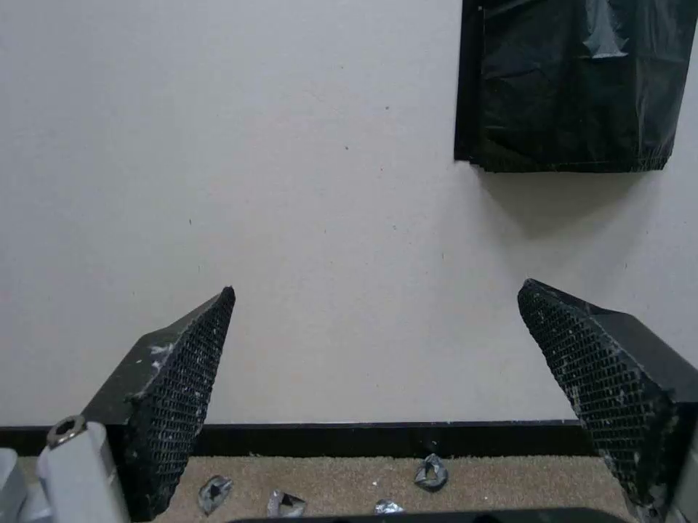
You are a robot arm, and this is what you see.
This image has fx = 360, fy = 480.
Pixel (36, 179) appears at a camera distance of 58.3 cm.
Pixel (171, 32) appears at a camera distance of 52.0 cm.
The distance from the camera to pixel (567, 473) is 60.4 cm.
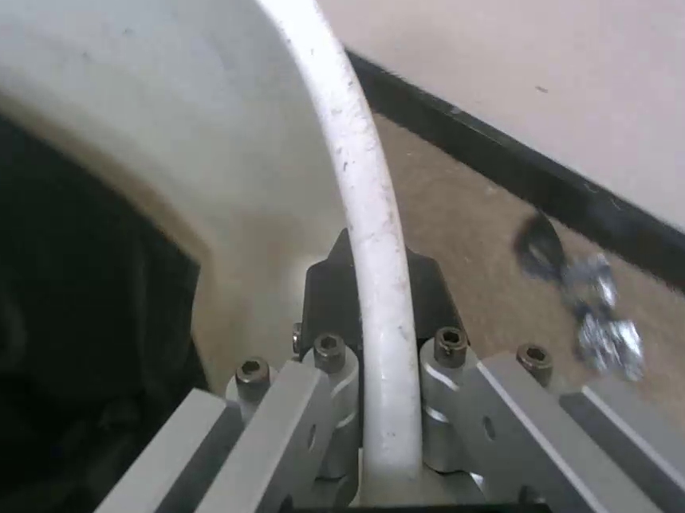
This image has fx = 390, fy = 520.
Pixel (146, 123) appears at a camera distance of 17.8 cm.
Pixel (151, 95) appears at a camera distance of 16.9 cm.
The distance from the camera to pixel (210, 160) is 18.2 cm.
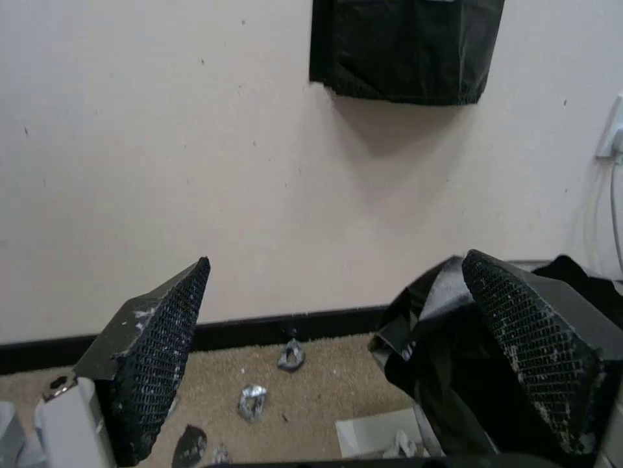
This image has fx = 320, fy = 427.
Pixel (342, 104) appears at a camera distance of 51.9 cm.
Pixel (290, 214) appears at a camera distance of 57.9 cm.
The distance from the camera to pixel (46, 80) is 44.7 cm.
